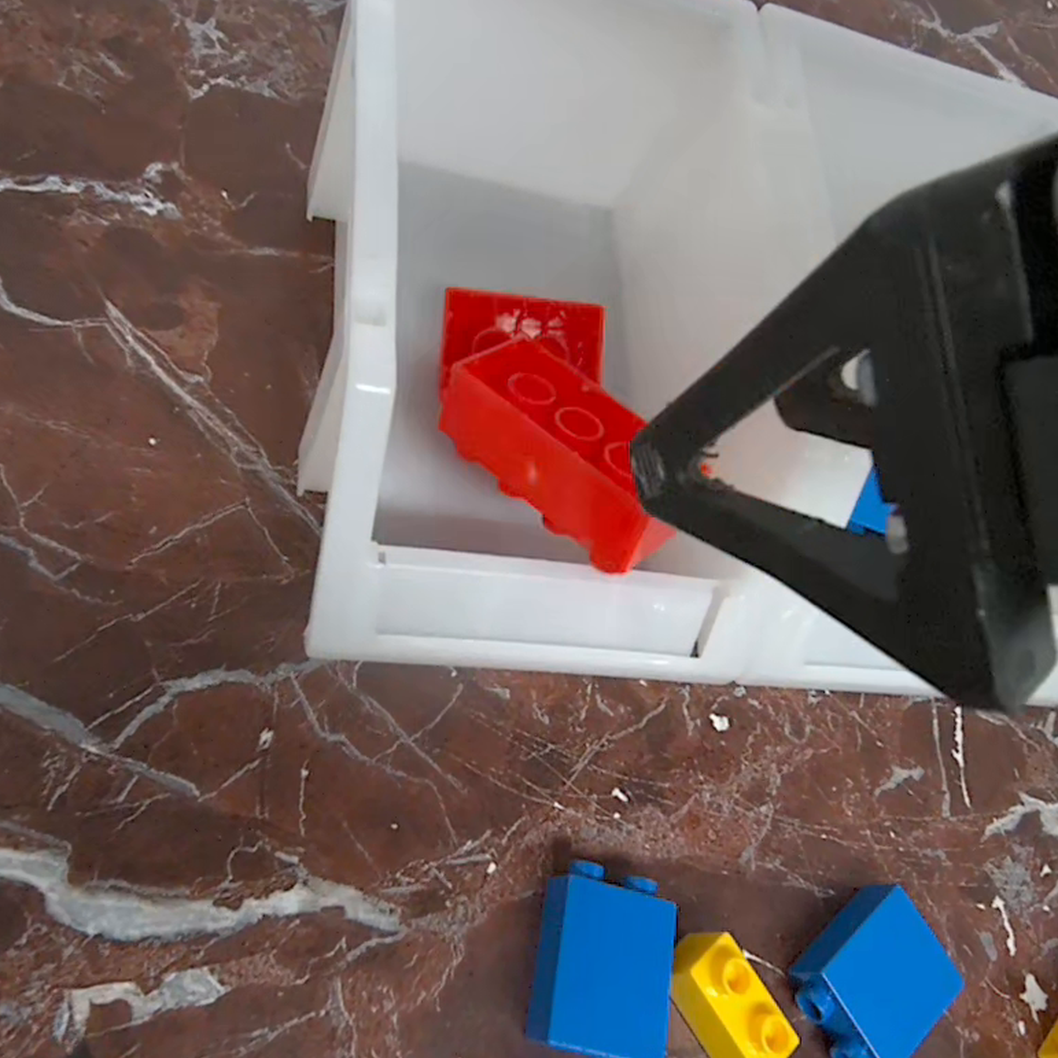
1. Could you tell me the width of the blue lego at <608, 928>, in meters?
0.035
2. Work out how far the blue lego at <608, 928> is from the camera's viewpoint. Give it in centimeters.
23.5
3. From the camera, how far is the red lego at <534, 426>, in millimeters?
244
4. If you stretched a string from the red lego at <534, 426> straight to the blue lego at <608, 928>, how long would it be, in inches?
4.8
